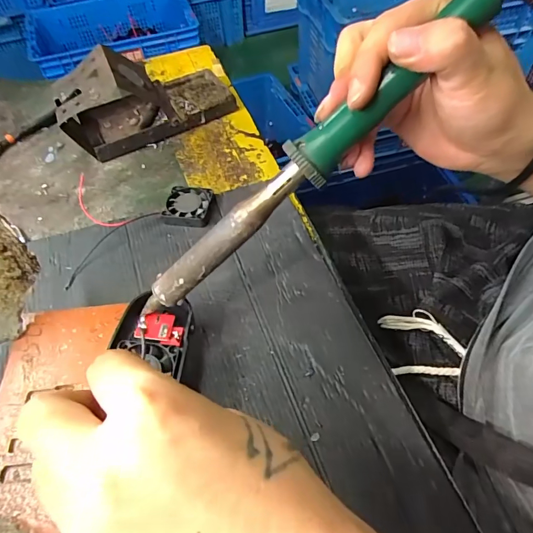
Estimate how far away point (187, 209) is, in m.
0.366
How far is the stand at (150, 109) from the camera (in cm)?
42.8
